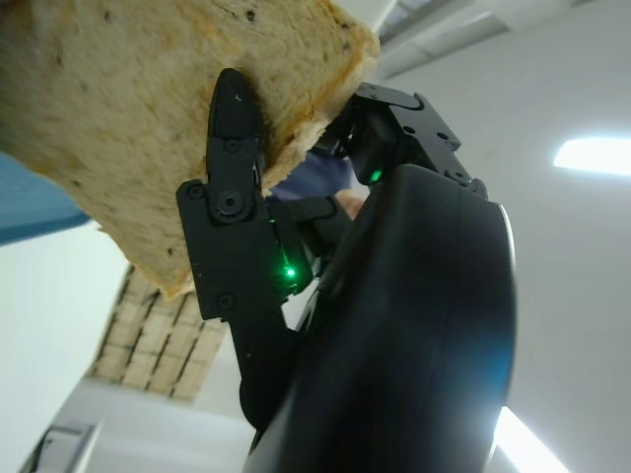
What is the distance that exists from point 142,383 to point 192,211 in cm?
399.8

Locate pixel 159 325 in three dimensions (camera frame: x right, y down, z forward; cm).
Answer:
(-161.4, 100.9, 323.4)

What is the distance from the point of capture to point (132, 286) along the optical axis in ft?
10.17

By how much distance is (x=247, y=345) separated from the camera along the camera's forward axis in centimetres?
7.1

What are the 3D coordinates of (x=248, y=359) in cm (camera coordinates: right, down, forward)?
(-1.4, 3.0, 7.1)

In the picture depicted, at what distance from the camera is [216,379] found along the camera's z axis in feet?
11.36

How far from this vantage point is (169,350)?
329.8 cm

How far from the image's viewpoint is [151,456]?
3027 millimetres

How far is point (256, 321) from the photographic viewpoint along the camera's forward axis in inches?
2.85

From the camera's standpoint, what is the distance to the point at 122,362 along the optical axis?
3.16 metres

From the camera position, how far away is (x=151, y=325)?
126.33 inches

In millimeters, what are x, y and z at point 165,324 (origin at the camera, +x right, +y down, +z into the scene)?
(-1559, 1004, 3253)

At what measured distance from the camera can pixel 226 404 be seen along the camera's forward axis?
3414 mm
